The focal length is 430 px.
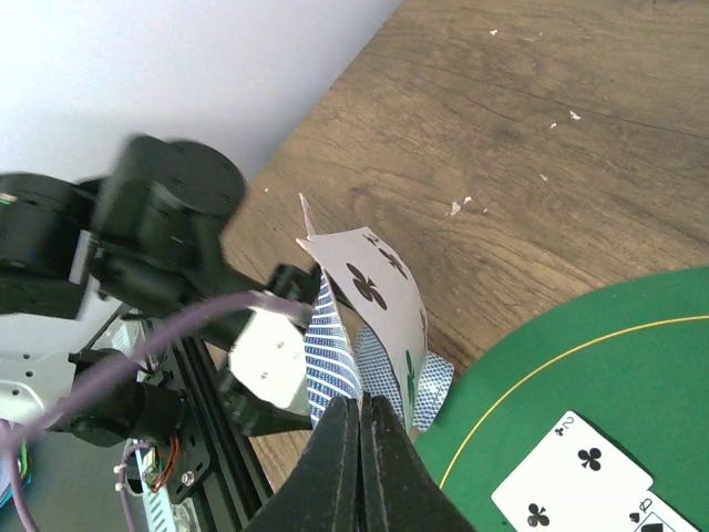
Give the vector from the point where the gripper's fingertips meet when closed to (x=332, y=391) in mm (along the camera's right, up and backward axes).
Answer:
(-6, 3, -13)

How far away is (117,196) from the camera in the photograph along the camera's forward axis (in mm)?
227

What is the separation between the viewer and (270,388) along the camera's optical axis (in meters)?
0.242

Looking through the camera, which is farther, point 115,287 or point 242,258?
point 242,258

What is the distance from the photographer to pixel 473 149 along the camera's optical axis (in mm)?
461

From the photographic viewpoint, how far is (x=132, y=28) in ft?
1.854

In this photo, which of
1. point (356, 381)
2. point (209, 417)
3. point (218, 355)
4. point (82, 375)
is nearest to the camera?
point (356, 381)

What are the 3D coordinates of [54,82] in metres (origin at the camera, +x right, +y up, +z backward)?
(-0.384, 0.237, -0.552)

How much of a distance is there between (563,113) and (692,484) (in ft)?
1.055

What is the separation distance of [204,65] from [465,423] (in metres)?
0.599

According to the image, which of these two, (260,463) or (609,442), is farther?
(260,463)

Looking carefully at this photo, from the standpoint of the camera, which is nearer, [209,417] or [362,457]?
[362,457]

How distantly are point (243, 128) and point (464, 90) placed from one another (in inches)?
14.79

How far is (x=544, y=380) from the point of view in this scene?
1.058 feet

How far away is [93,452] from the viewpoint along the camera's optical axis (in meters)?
0.609

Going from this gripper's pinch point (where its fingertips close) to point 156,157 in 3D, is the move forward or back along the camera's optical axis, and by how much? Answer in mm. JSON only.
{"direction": "forward", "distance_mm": 138}

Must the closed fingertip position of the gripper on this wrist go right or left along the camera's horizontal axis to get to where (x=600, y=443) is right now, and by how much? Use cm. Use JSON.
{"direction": "right", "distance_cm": 16.3}

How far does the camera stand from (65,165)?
1.990 ft

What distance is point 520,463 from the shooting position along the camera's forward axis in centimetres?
30.7

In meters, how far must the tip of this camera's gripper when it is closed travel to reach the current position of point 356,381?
0.009

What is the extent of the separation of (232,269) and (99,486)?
47.8 cm

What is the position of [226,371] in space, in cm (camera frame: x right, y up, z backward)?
(-8.9, -7.5, -30.6)

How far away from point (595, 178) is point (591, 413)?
19.7 cm

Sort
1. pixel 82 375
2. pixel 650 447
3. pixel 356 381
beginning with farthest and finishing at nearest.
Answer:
pixel 82 375 > pixel 650 447 > pixel 356 381

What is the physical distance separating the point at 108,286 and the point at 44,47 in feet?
1.454

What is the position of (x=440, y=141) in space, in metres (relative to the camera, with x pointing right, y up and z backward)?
(0.100, 0.142, -0.493)

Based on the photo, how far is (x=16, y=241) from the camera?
0.231 meters
